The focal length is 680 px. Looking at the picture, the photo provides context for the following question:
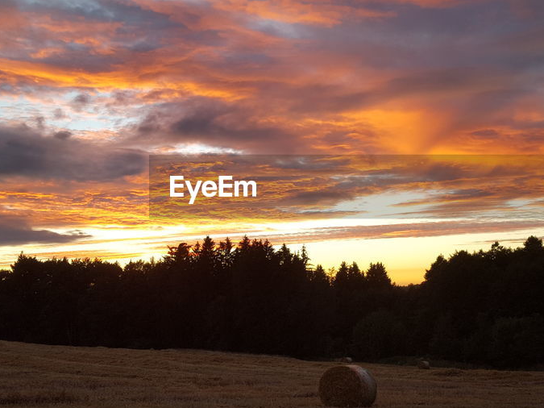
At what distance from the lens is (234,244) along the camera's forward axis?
7718cm

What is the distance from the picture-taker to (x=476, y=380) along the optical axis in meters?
29.7

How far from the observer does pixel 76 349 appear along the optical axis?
45.5m

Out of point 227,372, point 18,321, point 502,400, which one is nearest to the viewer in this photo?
point 502,400

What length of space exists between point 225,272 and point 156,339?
33.6 ft

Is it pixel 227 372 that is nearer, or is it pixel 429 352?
pixel 227 372

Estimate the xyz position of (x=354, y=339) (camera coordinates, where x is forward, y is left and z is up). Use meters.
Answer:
(78.69, -9.58, -15.77)

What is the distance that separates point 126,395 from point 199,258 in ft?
186

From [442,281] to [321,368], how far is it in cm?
3685

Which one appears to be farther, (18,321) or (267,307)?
(18,321)

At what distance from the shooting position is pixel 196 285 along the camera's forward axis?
7347 cm

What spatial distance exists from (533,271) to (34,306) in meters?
55.2

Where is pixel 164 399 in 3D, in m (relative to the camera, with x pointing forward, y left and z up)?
(18.30, 2.85, -5.19)

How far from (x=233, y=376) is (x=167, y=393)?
7.45m

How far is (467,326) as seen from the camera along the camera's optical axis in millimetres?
64199

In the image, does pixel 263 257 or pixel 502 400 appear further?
pixel 263 257

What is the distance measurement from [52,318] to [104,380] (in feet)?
190

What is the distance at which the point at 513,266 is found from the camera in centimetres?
5906

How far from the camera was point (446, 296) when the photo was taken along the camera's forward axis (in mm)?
67444

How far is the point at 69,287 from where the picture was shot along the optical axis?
80549 mm

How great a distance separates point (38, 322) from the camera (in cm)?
7879

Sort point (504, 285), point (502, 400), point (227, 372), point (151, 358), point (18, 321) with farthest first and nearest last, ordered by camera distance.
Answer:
point (18, 321)
point (504, 285)
point (151, 358)
point (227, 372)
point (502, 400)

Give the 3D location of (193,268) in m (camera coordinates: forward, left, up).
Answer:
(74.13, 8.42, -6.95)
